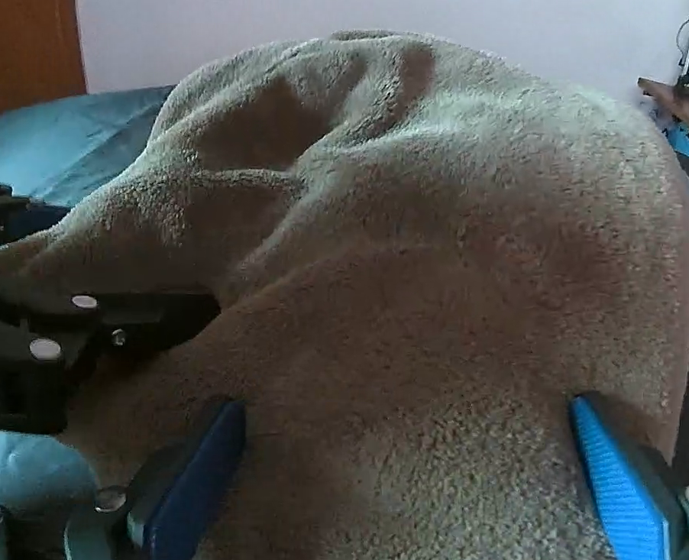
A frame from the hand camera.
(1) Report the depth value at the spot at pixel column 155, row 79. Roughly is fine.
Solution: Approx. 168 centimeters
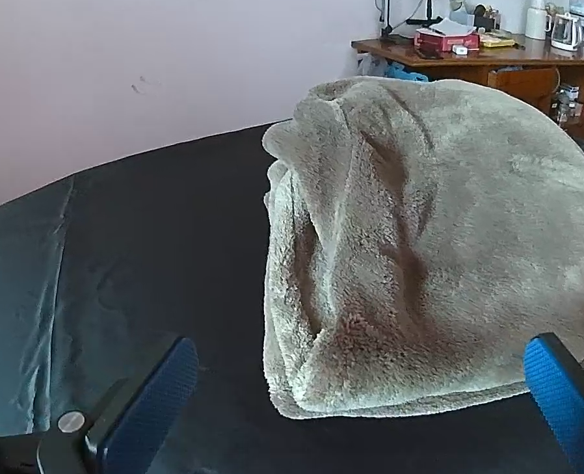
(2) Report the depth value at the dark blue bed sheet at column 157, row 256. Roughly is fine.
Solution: Approx. 36 centimeters
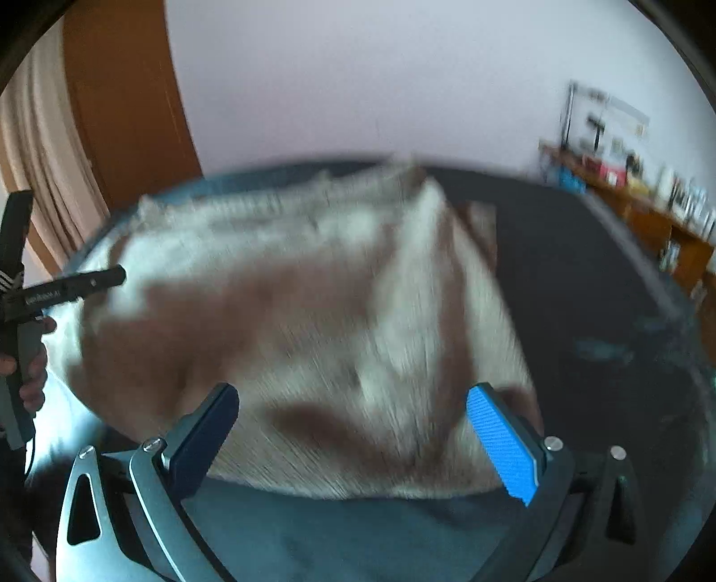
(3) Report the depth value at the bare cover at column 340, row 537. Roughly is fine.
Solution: Approx. 12 centimeters
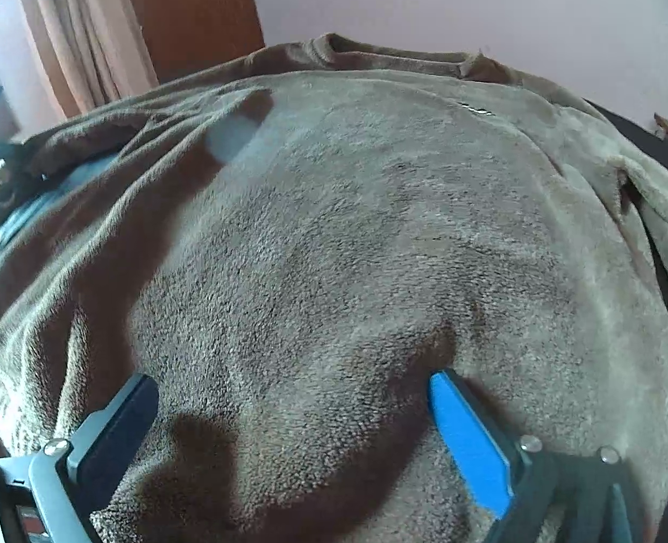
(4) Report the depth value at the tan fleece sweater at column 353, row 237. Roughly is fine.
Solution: Approx. 16 centimeters
